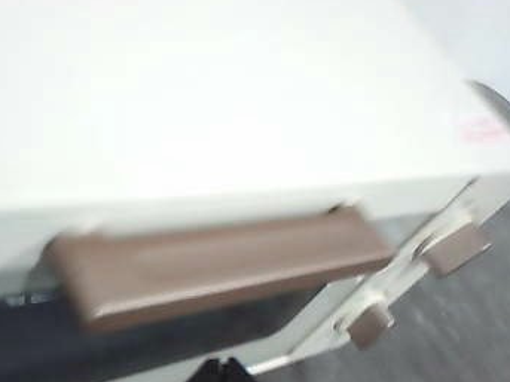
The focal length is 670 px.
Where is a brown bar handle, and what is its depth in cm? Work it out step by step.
Pixel: (217, 263)
Opposite edges: (214, 223), (223, 306)
Size in pixels = sqrt((223 - 214)^2 + (306 - 223)^2) = 83 px
Real size: about 2.7 cm
Depth = focal length * real size / size in pixels = 670 * 2.7 / 83 = 21.8 cm
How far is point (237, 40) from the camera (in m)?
0.277
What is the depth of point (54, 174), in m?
0.179
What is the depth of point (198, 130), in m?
0.223
